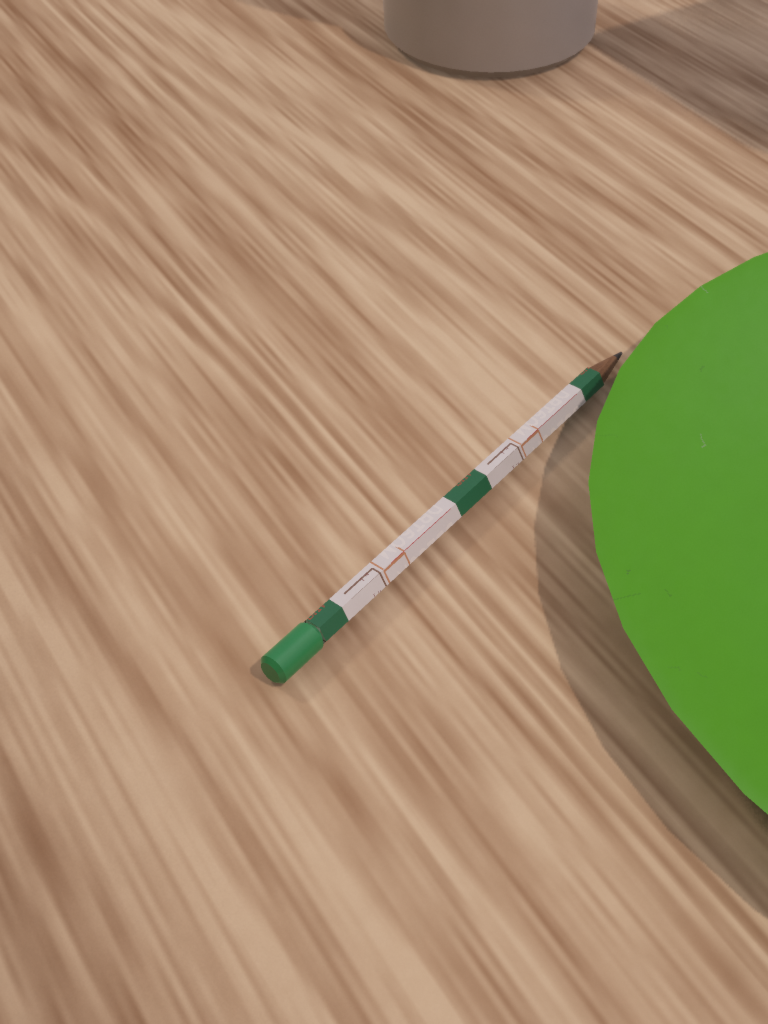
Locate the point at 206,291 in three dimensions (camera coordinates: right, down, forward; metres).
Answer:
(-0.050, -0.062, 0.374)

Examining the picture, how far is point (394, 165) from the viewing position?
42.2 centimetres

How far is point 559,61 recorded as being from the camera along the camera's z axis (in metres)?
0.46

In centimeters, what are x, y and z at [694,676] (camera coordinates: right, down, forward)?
(6.0, 3.2, 25.3)

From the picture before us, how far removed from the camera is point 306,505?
313mm

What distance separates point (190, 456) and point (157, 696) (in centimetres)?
7.3

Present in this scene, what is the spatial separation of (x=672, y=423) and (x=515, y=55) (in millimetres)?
200

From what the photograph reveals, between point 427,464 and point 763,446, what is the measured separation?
80mm

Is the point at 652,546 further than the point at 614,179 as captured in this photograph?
No

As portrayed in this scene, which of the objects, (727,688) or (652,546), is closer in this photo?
(727,688)

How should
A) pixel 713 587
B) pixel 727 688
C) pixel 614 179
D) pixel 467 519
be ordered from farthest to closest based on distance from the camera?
pixel 614 179 → pixel 467 519 → pixel 713 587 → pixel 727 688

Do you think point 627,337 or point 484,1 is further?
point 484,1

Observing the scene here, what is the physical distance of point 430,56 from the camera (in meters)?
0.46

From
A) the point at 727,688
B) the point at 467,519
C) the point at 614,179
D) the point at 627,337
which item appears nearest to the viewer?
the point at 727,688

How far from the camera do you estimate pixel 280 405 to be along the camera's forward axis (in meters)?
0.34

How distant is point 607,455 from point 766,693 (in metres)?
0.07

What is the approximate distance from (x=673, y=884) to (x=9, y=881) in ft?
0.40

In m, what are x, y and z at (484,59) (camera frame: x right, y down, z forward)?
(0.035, -0.155, 0.454)

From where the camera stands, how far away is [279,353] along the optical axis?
354 mm

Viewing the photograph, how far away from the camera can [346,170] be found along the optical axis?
0.42 m

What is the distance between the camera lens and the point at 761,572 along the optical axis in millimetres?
284

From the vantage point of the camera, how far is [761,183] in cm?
41.2

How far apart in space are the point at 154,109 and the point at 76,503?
0.627ft
